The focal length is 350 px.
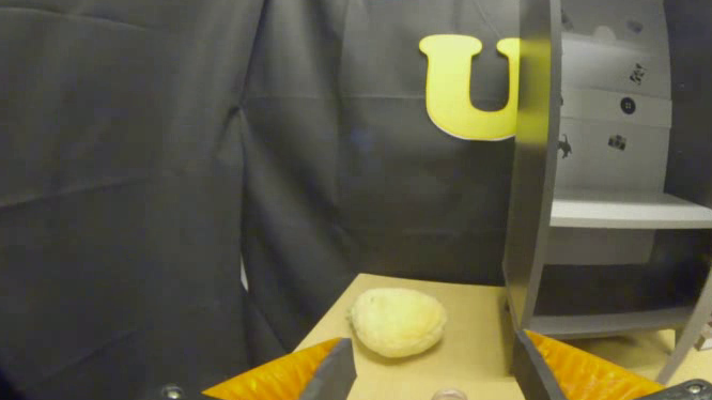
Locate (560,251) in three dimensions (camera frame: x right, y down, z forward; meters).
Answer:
(0.451, 0.144, 0.659)

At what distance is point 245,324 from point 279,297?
0.548 ft

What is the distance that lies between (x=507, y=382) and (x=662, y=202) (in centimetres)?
49.7

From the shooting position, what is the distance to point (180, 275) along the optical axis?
807mm

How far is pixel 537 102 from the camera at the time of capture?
0.462 metres

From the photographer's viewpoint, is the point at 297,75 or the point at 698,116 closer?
the point at 698,116

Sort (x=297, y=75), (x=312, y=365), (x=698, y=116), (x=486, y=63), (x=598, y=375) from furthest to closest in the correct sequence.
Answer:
1. (x=297, y=75)
2. (x=486, y=63)
3. (x=698, y=116)
4. (x=312, y=365)
5. (x=598, y=375)

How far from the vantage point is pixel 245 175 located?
39.12 inches

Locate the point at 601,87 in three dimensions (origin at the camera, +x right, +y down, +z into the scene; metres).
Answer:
(0.539, -0.286, 0.576)

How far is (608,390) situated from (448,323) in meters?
0.699

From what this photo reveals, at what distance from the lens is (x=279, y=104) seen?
3.080ft

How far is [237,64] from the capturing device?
91.7 centimetres

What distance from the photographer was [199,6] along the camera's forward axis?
2.379 ft

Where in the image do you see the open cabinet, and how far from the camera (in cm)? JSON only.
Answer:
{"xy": [628, 125], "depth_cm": 57.0}

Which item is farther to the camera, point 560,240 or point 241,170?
point 241,170

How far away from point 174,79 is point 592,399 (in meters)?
0.947

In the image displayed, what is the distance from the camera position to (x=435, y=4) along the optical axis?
32.84 inches

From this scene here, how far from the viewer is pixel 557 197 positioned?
0.539 metres
